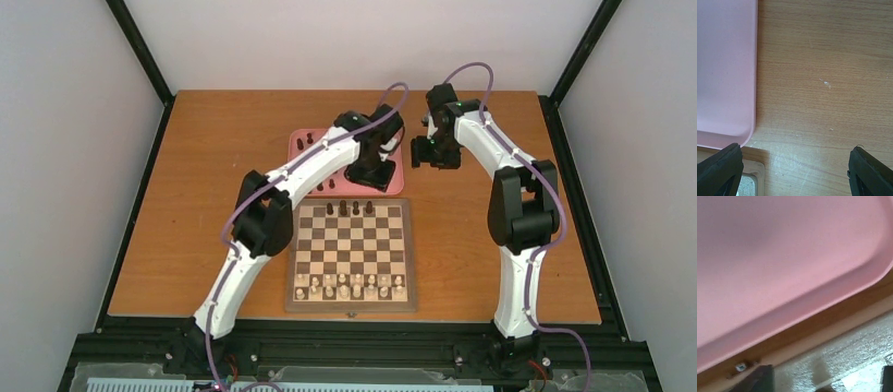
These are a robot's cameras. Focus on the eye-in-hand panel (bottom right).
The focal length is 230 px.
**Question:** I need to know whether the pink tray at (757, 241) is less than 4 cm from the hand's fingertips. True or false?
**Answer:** false

